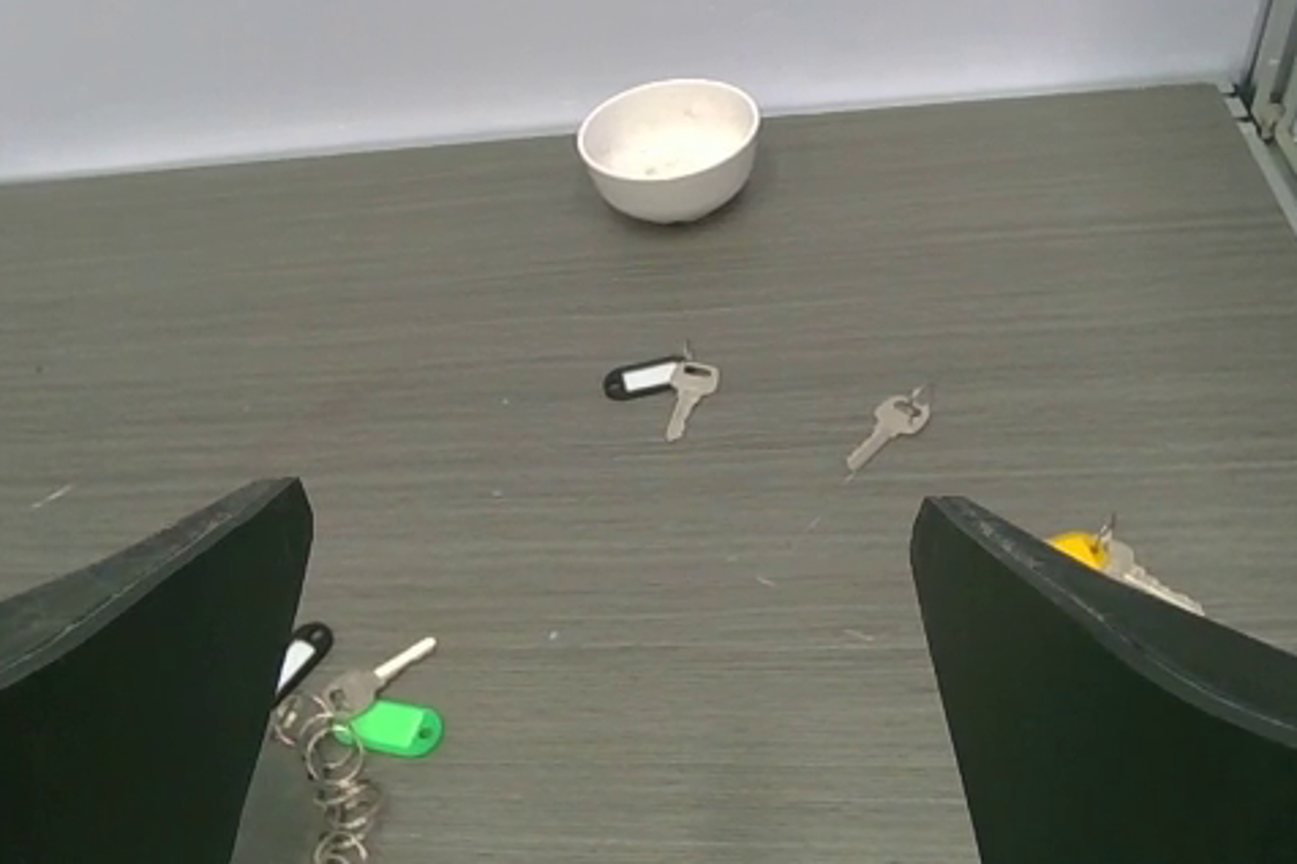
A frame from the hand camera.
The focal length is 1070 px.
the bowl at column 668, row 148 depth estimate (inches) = 27
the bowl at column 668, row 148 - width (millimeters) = 107
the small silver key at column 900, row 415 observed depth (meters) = 0.52
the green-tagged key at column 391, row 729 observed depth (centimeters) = 44
